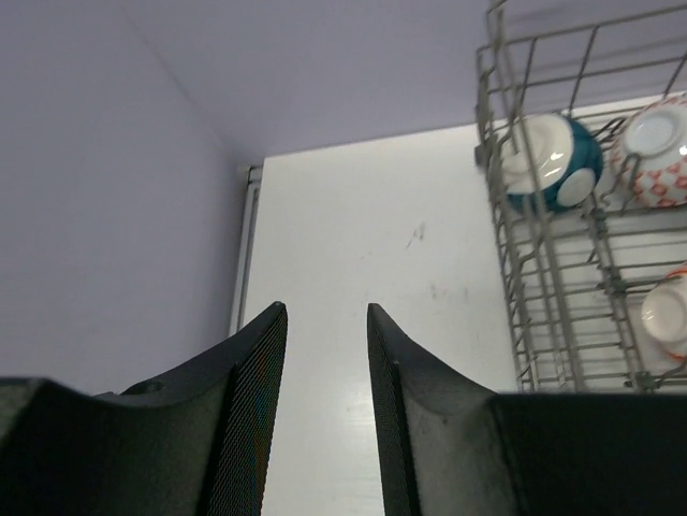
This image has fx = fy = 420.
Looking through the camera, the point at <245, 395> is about 8.9 cm away.
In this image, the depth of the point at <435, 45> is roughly 49.9 cm.
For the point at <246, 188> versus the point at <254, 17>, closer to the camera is the point at <254, 17>.
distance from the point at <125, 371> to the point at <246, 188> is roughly 38.5 cm
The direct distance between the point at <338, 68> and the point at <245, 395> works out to 52.1 cm.
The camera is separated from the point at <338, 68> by 53.2 cm.
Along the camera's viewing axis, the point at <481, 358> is 48.0 cm out.
